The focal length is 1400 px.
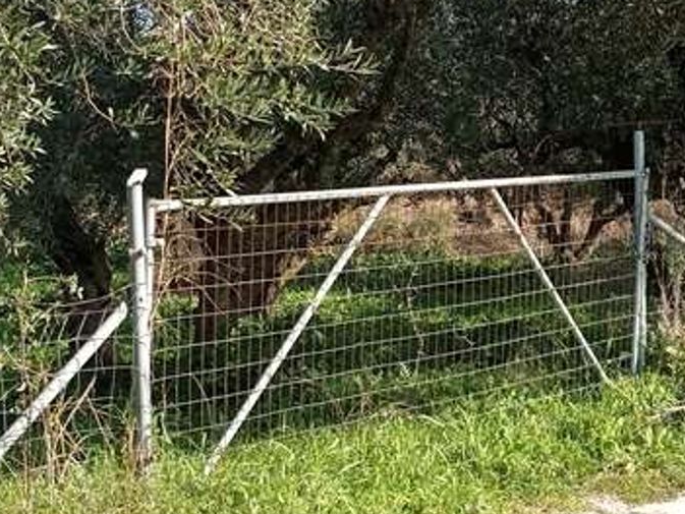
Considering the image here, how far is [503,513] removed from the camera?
21.0 ft

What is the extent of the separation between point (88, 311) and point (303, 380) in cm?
130

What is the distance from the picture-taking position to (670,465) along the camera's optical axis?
7.37m

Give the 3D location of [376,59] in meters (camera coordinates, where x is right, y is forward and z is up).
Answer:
(0.23, 9.41, 1.33)

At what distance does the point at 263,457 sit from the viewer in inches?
263

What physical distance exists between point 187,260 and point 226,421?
1.14 m

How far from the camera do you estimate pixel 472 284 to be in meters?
8.52

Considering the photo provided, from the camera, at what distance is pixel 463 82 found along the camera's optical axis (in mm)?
9986

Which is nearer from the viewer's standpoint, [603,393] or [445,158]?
[603,393]

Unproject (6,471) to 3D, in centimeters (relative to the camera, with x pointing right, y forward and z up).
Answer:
(-140, 616, -90)

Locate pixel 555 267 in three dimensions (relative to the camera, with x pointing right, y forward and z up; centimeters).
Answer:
(139, 907, -7)

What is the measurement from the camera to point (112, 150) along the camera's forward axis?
9.25 m

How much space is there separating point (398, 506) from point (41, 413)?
5.13ft

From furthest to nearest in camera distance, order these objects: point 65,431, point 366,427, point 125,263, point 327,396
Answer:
point 125,263, point 327,396, point 366,427, point 65,431

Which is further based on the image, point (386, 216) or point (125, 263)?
point (125, 263)

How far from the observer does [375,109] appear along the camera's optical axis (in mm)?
10067

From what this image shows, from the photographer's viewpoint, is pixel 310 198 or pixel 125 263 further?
pixel 125 263

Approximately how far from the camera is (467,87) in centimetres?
1002

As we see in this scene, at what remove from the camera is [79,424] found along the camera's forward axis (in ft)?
23.0

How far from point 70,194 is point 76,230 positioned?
33.1 inches

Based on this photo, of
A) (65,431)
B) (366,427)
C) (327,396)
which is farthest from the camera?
(327,396)

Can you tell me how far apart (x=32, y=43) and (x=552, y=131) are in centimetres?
616

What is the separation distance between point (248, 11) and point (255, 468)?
2070mm
